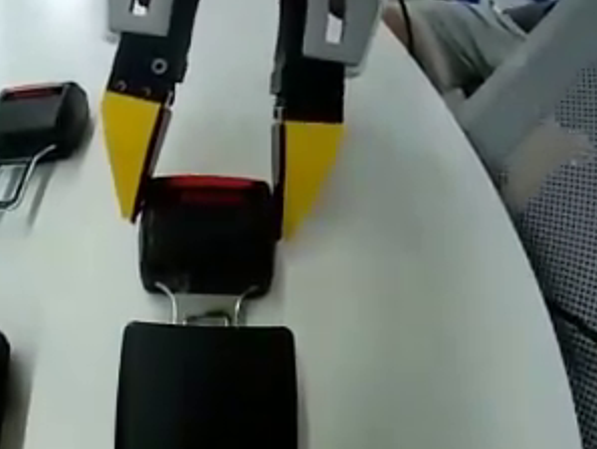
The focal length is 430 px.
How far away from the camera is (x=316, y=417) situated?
13.6cm

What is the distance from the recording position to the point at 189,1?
14.2cm

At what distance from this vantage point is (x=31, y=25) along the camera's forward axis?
0.959ft

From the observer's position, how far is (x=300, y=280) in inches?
6.74

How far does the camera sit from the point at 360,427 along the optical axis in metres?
0.137

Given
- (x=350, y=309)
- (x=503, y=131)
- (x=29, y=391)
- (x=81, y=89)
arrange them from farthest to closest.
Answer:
(x=503, y=131) → (x=81, y=89) → (x=350, y=309) → (x=29, y=391)

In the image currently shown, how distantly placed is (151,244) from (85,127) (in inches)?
4.16

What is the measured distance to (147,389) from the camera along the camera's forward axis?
0.097m

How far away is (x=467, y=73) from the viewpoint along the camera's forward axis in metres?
0.897

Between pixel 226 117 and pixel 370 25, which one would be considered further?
pixel 226 117

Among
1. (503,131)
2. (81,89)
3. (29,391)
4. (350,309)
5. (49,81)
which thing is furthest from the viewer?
(503,131)

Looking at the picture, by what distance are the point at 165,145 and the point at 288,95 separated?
0.087 metres

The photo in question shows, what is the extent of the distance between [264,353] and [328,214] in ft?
0.324

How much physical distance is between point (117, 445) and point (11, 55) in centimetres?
30.5

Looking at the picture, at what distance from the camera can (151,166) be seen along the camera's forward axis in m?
0.153

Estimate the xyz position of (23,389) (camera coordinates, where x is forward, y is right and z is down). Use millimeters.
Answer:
(115, -94, 56)

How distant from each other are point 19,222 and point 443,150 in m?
0.242

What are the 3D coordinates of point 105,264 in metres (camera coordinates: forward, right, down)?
(0.156, -0.076, 0.015)

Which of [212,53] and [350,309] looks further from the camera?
[212,53]

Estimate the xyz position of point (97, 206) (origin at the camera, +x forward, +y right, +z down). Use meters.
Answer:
(0.174, -0.088, -0.010)

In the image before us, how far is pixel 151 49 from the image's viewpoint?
13.7 cm

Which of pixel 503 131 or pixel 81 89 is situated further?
pixel 503 131
